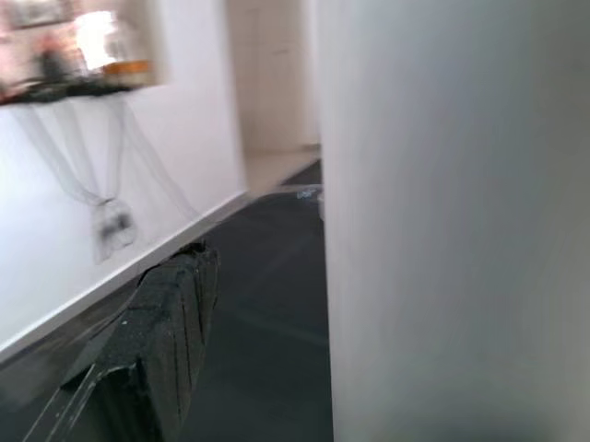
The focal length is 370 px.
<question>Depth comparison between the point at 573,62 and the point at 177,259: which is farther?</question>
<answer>The point at 177,259 is deeper.</answer>
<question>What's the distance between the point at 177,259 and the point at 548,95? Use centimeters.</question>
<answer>Close to 8.4 centimetres.</answer>
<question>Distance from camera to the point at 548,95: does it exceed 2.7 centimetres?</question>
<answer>yes</answer>
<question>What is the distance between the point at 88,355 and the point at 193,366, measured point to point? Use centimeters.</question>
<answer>About 2.1 centimetres apart.</answer>
